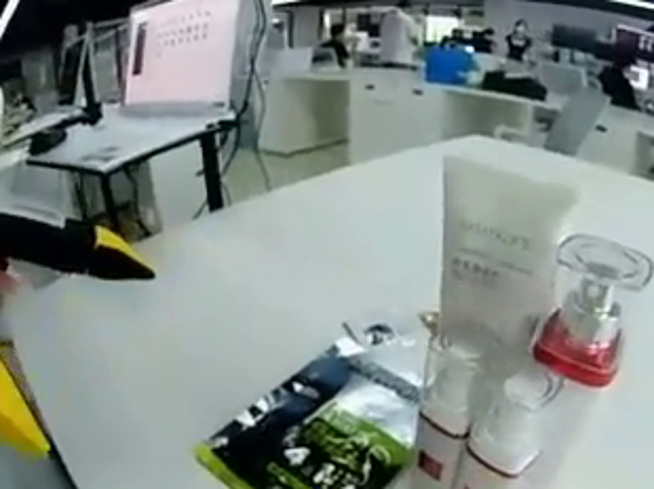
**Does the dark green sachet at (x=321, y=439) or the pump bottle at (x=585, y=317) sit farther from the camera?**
The dark green sachet is deeper.

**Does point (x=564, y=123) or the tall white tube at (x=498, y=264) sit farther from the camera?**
Point (x=564, y=123) is deeper.

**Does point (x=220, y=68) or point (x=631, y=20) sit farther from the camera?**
Point (x=631, y=20) is deeper.

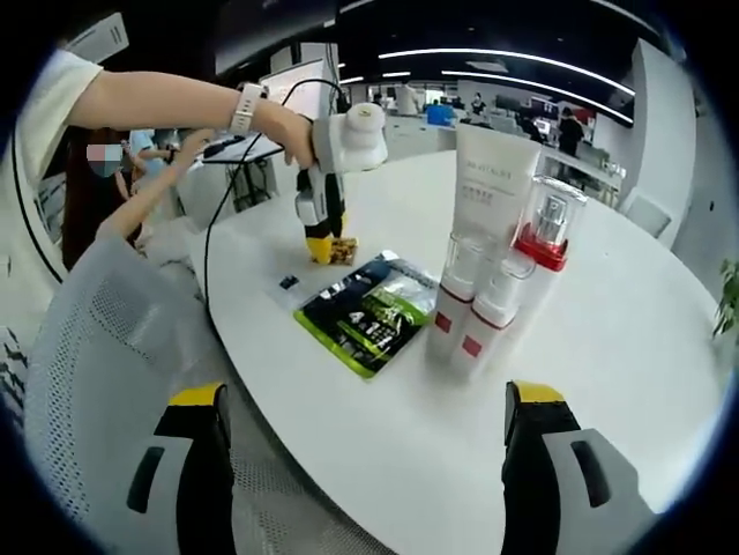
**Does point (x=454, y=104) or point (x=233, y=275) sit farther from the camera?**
Point (x=454, y=104) is deeper.

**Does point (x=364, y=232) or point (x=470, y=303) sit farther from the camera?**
Point (x=364, y=232) is deeper.

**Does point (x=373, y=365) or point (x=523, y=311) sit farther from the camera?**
Point (x=373, y=365) is deeper.

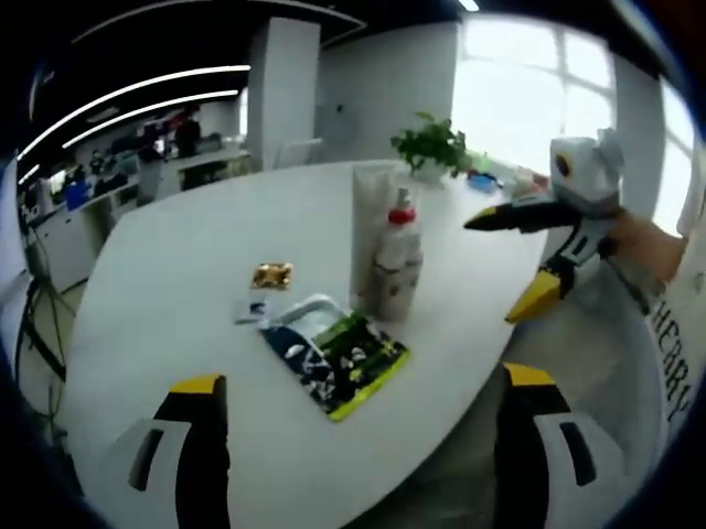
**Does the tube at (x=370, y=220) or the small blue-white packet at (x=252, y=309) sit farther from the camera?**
The small blue-white packet is deeper.

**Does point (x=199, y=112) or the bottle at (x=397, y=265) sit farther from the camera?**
Point (x=199, y=112) is deeper.

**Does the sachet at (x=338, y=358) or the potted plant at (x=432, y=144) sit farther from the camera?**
The potted plant is deeper.

